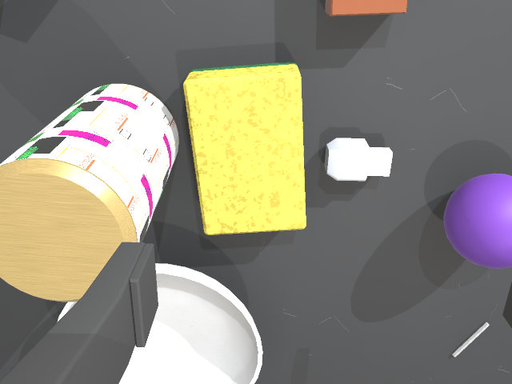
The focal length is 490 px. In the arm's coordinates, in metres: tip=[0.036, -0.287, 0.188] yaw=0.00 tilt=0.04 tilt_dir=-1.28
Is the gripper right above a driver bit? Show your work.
Driver bit: at (470, 339)
Spot straight below the gripper: (293, 105)
Gap right in the picture ~ 0.145 m
Gap up in the picture ~ -0.186 m
Picture right, in the arm's axes = (cos(yaw), sin(yaw)) = (cos(0.00), sin(0.00)) = (1.000, 0.000)
Picture up, in the arm's axes = (-sin(yaw), cos(yaw)) = (0.000, 1.000)
Move = gap right * picture right + gap up * picture up = 0.145 * (1.000, 0.000) + (-0.186) * (0.000, 1.000) = (0.145, -0.186) m
Goal = tip + move = (0.036, -0.287) + (0.145, -0.186) = (0.181, -0.473) m
Length of the move = sqrt(0.145**2 + (-0.186)**2) = 0.236 m
Lined up (within 0.02 m)? 0.236 >= 0.02, so no
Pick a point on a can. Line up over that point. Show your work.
Can: at (83, 190)
Spot straight below the gripper: (293, 105)
Gap right in the picture ~ -0.083 m
Gap up in the picture ~ -0.007 m
Picture right, in the arm's axes = (cos(yaw), sin(yaw)) = (cos(0.00), sin(0.00)) = (1.000, 0.000)
Picture up, in the arm's axes = (-sin(yaw), cos(yaw)) = (0.000, 1.000)
Move = gap right * picture right + gap up * picture up = -0.083 * (1.000, 0.000) + (-0.007) * (0.000, 1.000) = (-0.083, -0.007) m
Goal = tip + move = (0.036, -0.287) + (-0.083, -0.007) = (-0.047, -0.294) m
Length of the move = sqrt((-0.083)**2 + (-0.007)**2) = 0.083 m
Lined up already (within 0.02 m)? 0.083 >= 0.02, so no
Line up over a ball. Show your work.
Ball: at (482, 220)
Spot straight below the gripper: (293, 105)
Gap right in the picture ~ 0.106 m
Gap up in the picture ~ -0.058 m
Picture right, in the arm's axes = (cos(yaw), sin(yaw)) = (cos(0.00), sin(0.00)) = (1.000, 0.000)
Picture up, in the arm's axes = (-sin(yaw), cos(yaw)) = (0.000, 1.000)
Move = gap right * picture right + gap up * picture up = 0.106 * (1.000, 0.000) + (-0.058) * (0.000, 1.000) = (0.106, -0.058) m
Goal = tip + move = (0.036, -0.287) + (0.106, -0.058) = (0.142, -0.345) m
Length of the move = sqrt(0.106**2 + (-0.058)**2) = 0.121 m
Lined up already (within 0.02 m)? 0.121 >= 0.02, so no
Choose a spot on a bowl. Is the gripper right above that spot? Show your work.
Bowl: at (195, 334)
Spot straight below the gripper: (293, 105)
Gap right in the picture ~ -0.062 m
Gap up in the picture ~ -0.185 m
Picture right, in the arm's axes = (cos(yaw), sin(yaw)) = (cos(0.00), sin(0.00)) = (1.000, 0.000)
Picture up, in the arm's axes = (-sin(yaw), cos(yaw)) = (0.000, 1.000)
Move = gap right * picture right + gap up * picture up = -0.062 * (1.000, 0.000) + (-0.185) * (0.000, 1.000) = (-0.062, -0.185) m
Goal = tip + move = (0.036, -0.287) + (-0.062, -0.185) = (-0.026, -0.472) m
Length of the move = sqrt((-0.062)**2 + (-0.185)**2) = 0.195 m
Lined up (within 0.02 m)? 0.195 >= 0.02, so no
